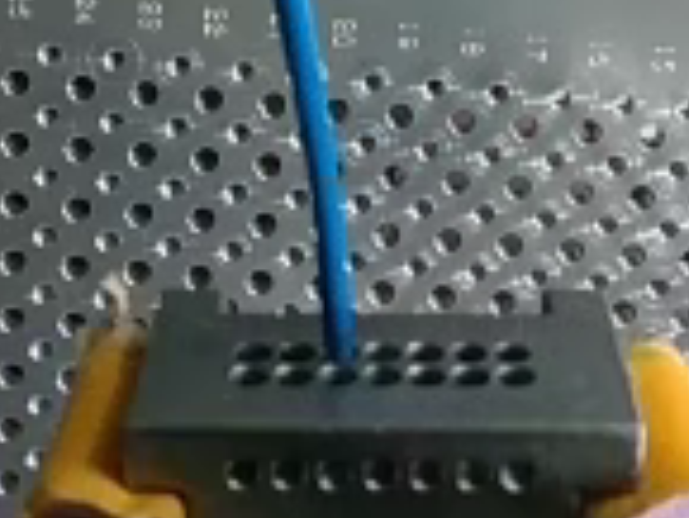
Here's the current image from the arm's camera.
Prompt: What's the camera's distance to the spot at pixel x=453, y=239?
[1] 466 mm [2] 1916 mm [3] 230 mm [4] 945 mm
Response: 1

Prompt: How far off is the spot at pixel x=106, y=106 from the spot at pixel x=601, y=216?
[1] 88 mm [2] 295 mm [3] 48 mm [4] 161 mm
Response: 4

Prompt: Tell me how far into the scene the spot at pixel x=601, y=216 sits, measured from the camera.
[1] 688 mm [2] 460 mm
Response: 2

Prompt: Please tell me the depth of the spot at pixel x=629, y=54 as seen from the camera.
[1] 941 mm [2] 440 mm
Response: 2

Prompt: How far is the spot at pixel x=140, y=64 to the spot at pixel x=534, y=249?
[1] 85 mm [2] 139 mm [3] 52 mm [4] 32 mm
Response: 2

